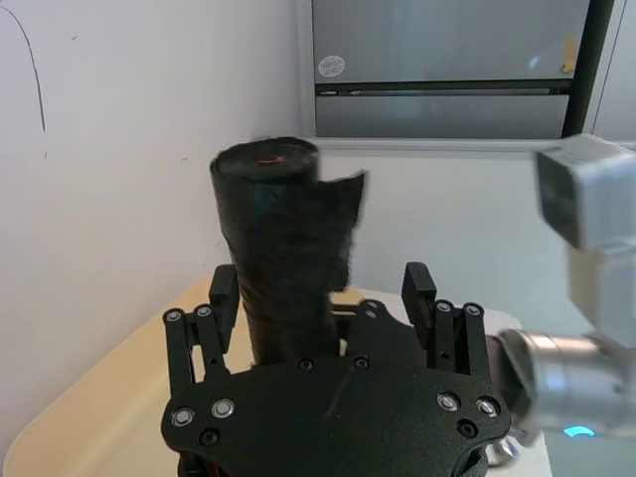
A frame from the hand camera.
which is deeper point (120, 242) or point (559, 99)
Point (559, 99) is farther.
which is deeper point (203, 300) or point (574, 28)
Point (574, 28) is farther.
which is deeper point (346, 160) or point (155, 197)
Point (346, 160) is farther.
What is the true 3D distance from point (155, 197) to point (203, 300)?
Just about 0.159 m.
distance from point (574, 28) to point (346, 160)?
I'd say 0.610 m.
